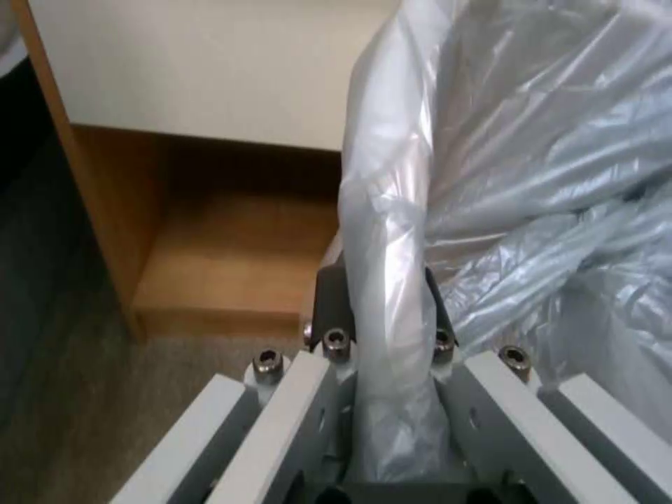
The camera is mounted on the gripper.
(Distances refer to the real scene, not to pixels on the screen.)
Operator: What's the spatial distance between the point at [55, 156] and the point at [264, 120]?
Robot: 36.6 cm
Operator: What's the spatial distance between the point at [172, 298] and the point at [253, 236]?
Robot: 14.1 cm
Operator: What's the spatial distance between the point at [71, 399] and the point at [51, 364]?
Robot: 5.5 cm
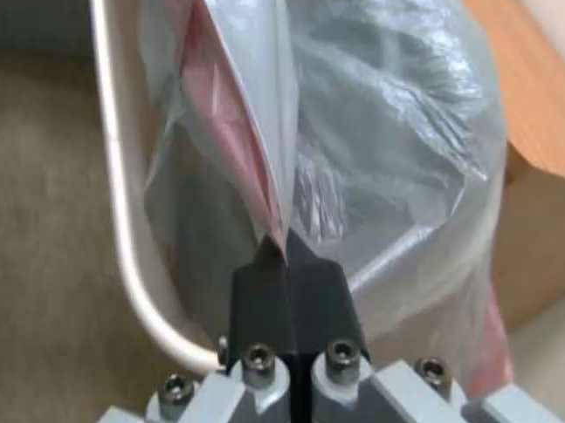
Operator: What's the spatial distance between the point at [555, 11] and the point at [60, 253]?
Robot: 71.0 cm
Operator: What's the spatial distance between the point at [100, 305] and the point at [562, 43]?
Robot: 66.5 cm
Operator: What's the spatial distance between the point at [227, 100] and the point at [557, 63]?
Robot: 53.4 cm
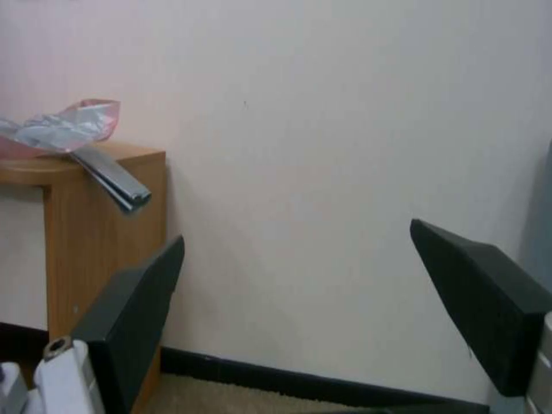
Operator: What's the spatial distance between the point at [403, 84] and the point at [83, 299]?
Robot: 66.5 cm
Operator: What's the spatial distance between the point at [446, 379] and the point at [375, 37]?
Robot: 64.7 cm
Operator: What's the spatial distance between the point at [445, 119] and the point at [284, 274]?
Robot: 44.5 cm
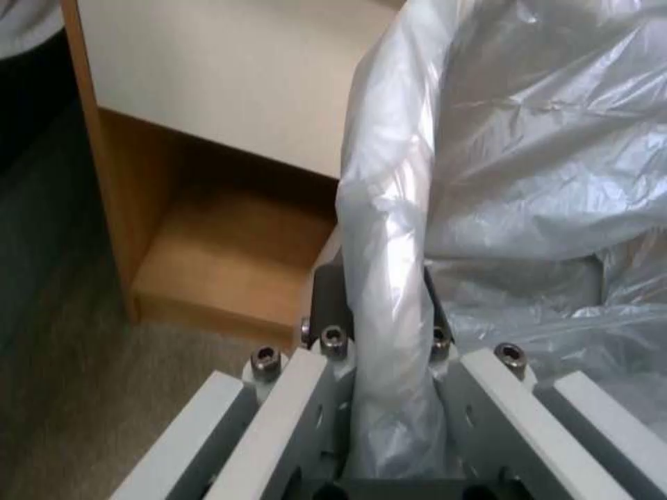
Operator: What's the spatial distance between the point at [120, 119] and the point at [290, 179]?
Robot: 35.0 cm
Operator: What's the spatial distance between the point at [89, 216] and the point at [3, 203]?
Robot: 18.2 cm
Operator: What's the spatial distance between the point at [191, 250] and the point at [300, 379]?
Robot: 48.6 cm
